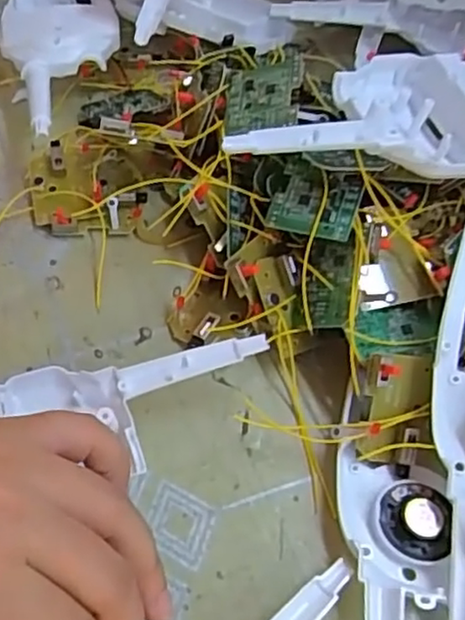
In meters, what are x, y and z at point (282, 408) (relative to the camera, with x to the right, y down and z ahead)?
(0.019, 0.042, 0.282)

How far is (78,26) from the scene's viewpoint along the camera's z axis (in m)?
0.344

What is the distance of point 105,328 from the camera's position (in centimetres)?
28.8

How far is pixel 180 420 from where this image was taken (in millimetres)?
273

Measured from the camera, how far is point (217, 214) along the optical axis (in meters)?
0.296

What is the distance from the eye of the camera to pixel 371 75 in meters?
0.298

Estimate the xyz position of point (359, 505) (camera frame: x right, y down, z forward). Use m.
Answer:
(0.046, 0.074, 0.256)

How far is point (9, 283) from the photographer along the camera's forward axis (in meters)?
0.295

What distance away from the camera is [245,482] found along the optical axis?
26.2cm

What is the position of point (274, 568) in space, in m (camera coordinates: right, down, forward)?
(0.014, 0.096, 0.246)

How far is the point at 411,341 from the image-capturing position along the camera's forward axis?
27.8cm

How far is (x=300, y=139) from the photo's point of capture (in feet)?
0.834
